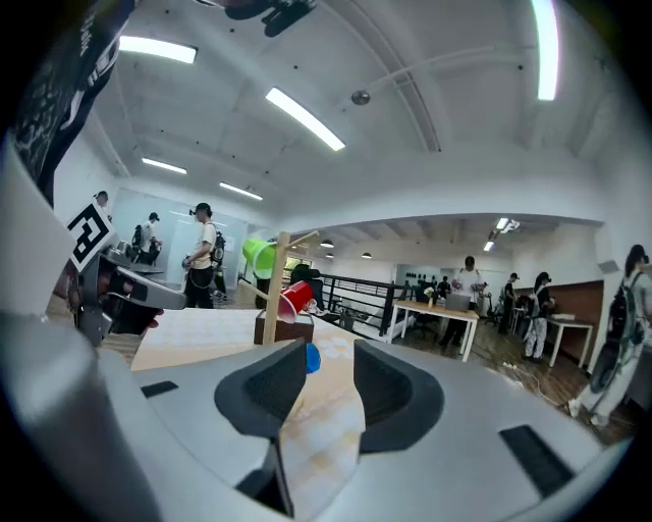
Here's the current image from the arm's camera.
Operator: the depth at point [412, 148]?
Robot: 8.3 ft.
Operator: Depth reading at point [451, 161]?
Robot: 6.7 ft.
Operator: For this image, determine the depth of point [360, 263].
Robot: 17.9 ft.
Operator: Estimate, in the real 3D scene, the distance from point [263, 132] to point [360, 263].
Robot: 15.9 ft.
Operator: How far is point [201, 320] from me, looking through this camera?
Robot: 1.7 ft.
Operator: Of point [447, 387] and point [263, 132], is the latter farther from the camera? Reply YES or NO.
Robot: YES.
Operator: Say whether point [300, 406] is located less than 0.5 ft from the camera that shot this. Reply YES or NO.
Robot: NO.
